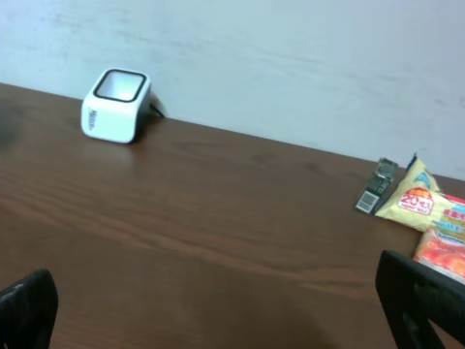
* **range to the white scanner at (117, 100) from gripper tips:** 43.1 cm
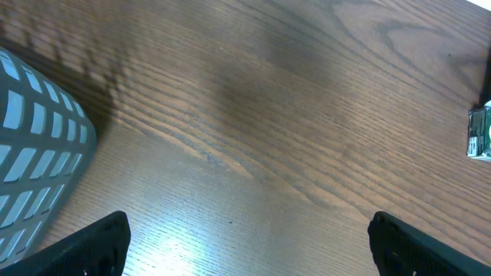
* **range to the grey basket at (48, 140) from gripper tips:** 17.5 cm
